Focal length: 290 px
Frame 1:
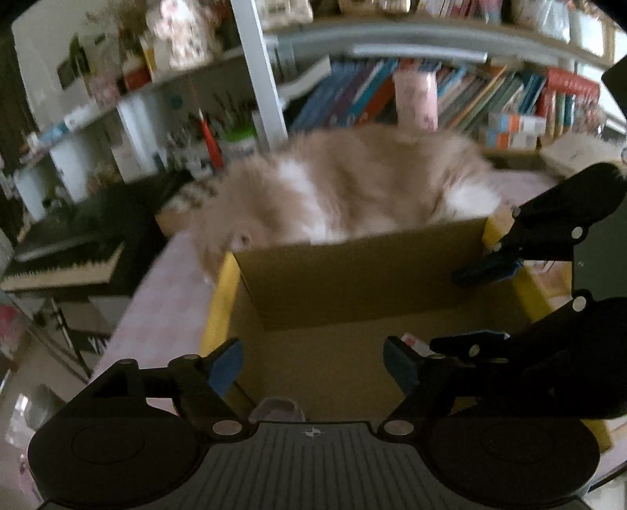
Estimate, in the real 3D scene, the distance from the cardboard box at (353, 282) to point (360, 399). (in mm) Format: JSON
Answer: {"value_mm": 108}
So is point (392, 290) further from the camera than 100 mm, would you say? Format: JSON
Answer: {"value": true}
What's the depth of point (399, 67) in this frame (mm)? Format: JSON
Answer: {"value_mm": 485}
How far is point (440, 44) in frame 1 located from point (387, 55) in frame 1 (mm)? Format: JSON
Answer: {"value_mm": 169}
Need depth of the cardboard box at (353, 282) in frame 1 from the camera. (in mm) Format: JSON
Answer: {"value_mm": 266}
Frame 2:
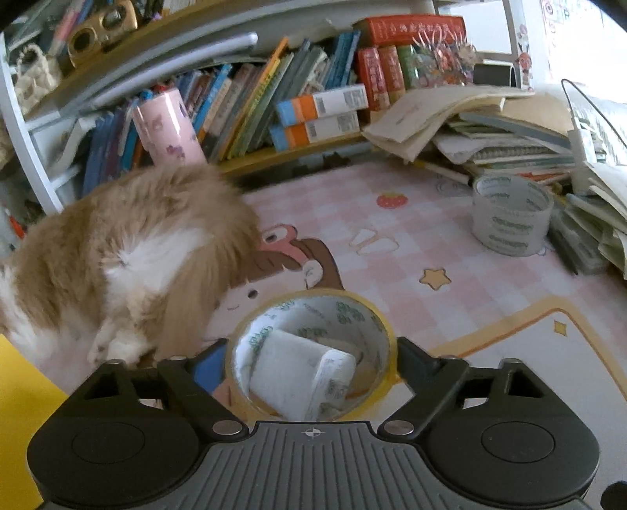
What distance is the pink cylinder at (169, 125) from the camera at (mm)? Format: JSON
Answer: {"value_mm": 365}
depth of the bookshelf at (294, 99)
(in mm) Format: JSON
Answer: {"value_mm": 391}
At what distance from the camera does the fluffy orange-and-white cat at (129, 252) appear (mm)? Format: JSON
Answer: {"value_mm": 245}
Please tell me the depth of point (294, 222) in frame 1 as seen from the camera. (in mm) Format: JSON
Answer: {"value_mm": 343}
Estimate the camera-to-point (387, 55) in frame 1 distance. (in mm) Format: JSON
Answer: {"value_mm": 471}
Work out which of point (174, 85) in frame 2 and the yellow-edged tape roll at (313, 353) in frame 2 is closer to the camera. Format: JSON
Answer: {"value": "yellow-edged tape roll at (313, 353) in frame 2"}
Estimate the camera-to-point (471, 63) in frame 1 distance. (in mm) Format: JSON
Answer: {"value_mm": 449}
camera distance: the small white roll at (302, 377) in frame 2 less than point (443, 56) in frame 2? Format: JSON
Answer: {"value": true}
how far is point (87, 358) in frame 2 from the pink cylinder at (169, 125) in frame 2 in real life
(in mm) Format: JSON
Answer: {"value_mm": 341}
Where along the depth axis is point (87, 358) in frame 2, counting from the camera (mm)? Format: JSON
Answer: {"value_mm": 230}
